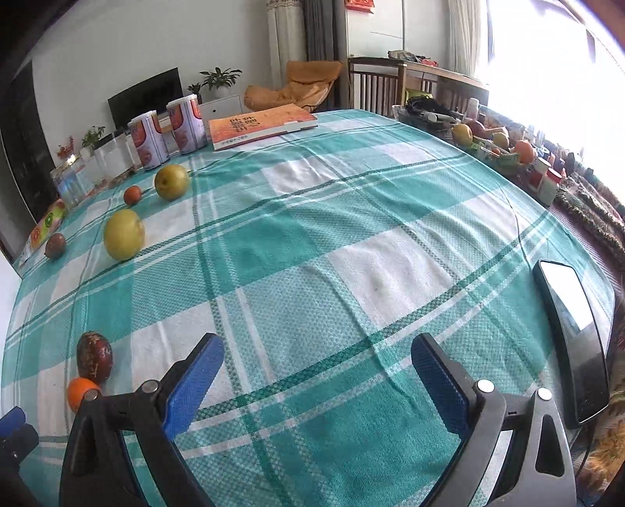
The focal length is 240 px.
From where the picture was taken, the spot at pixel 396,134 is about 0.387 metres away.
The depth of the spot at pixel 241,110 exceeds that of the spot at pixel 329,420 by 2.023 metres.
Between the spot at pixel 429,247 and the spot at pixel 241,221, the lens is nearest to the spot at pixel 429,247.
The spot at pixel 197,363 sits 0.082 metres from the camera.
The camera is separated from the spot at pixel 338,117 by 0.473 metres.
